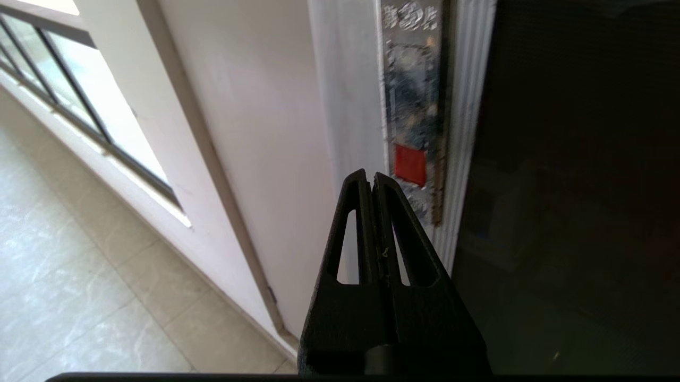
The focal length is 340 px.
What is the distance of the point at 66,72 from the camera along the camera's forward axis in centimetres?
179.6

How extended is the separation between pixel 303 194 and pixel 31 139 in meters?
3.85

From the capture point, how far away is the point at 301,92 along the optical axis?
1.667 feet

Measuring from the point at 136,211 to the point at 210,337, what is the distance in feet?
3.64

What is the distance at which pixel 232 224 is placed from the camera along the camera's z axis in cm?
102.0

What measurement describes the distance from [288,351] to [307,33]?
1.34 metres

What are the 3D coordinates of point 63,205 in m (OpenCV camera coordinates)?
(-1.991, 0.106, 2.439)

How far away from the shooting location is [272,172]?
0.72 m

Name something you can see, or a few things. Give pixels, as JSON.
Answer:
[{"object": "red latch", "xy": [410, 165]}]

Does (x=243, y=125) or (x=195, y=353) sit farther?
(x=195, y=353)

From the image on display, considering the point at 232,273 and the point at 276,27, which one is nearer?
the point at 276,27

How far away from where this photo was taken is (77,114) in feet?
7.15

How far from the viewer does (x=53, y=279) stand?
6.405ft

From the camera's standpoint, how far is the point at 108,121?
72.03 inches

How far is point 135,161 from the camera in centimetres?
185.8

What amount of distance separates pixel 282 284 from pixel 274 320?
35.4cm

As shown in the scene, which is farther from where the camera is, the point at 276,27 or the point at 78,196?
the point at 78,196

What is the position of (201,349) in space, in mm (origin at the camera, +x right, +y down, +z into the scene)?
(-646, 727, 1565)
